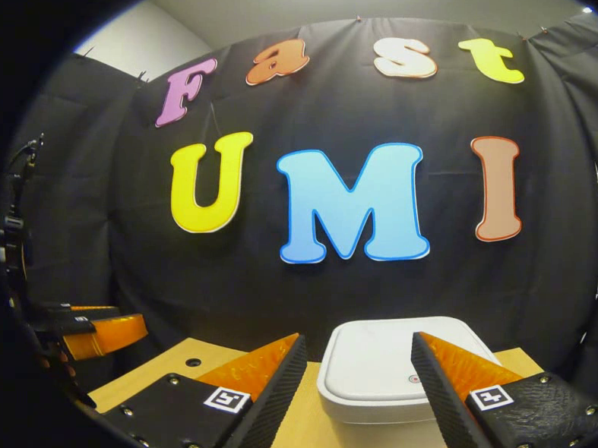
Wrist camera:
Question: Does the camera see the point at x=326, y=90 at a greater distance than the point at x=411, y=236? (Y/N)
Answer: Y

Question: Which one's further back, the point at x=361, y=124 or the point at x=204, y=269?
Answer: the point at x=204, y=269

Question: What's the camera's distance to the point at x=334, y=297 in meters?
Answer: 0.554 m

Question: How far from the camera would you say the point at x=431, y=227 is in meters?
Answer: 0.478 m

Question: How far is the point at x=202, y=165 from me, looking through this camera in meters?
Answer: 0.660 m

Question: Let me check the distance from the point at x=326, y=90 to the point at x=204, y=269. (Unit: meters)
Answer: 0.657 m

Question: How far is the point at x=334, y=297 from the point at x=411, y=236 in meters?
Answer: 0.244 m

